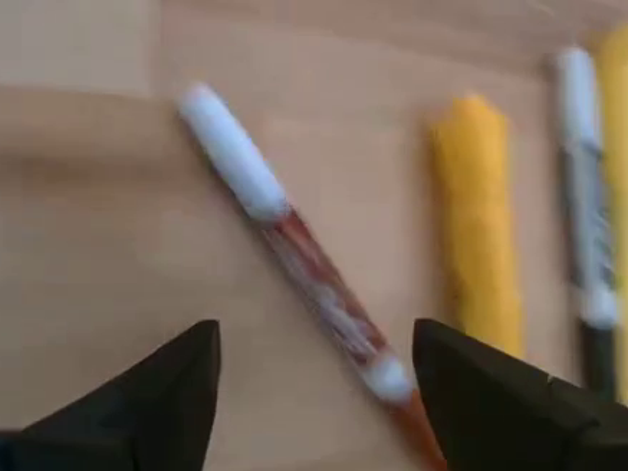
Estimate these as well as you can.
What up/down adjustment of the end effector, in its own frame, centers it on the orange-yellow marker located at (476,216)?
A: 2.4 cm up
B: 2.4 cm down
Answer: A
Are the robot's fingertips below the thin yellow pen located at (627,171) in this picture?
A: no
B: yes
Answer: B
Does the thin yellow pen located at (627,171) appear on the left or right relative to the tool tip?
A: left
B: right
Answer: B
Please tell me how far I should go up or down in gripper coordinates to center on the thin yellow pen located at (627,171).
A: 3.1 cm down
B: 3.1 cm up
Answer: B
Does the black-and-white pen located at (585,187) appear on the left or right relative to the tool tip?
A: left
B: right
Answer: B
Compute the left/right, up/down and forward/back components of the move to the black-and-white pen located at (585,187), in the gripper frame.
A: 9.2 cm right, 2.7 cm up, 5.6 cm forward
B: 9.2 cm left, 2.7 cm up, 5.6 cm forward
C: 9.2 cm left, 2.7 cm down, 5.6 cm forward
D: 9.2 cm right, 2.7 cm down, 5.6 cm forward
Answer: A
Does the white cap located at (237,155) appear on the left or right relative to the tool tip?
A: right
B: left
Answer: B
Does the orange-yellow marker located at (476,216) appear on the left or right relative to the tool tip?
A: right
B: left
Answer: A
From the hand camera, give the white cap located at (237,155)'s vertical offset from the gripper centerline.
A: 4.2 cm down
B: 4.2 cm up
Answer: B
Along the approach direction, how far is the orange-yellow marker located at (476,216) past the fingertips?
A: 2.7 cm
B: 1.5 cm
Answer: A
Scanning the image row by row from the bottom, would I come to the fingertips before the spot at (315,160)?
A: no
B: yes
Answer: B
